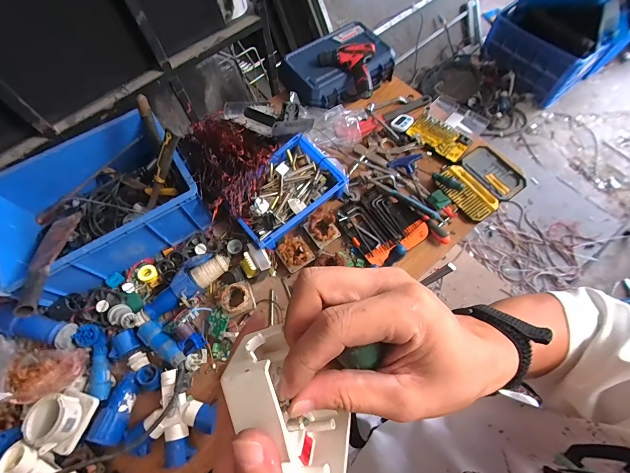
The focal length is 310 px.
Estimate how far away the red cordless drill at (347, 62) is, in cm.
101.3
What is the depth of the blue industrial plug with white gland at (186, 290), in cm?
81.2
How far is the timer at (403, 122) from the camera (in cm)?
105.1
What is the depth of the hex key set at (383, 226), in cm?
90.3
